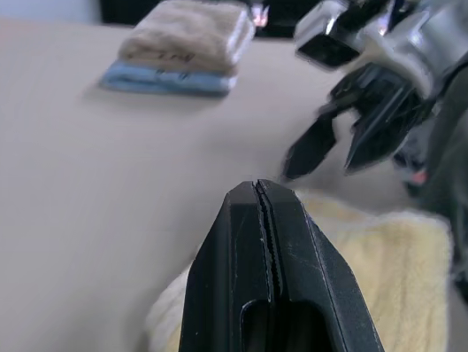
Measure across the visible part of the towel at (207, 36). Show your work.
Real span: about 15.1 cm
Endpoints: (134, 28), (249, 41)
Span in the image = sqrt((249 - 134)^2 + (41 - 28)^2) = 116 px
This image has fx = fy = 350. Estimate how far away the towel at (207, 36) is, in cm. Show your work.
Distance from the camera = focal length * real span / span in the image = 350 * 15.1 / 116 = 45.6 cm
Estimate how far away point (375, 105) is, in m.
0.246
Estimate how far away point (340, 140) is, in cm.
37.1
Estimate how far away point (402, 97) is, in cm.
24.2
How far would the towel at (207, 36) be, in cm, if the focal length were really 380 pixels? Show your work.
Distance from the camera = focal length * real span / span in the image = 380 * 15.1 / 116 = 49.5 cm
